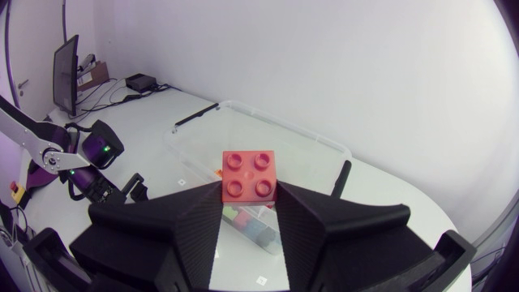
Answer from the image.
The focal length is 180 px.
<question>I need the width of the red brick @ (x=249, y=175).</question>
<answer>29 millimetres</answer>
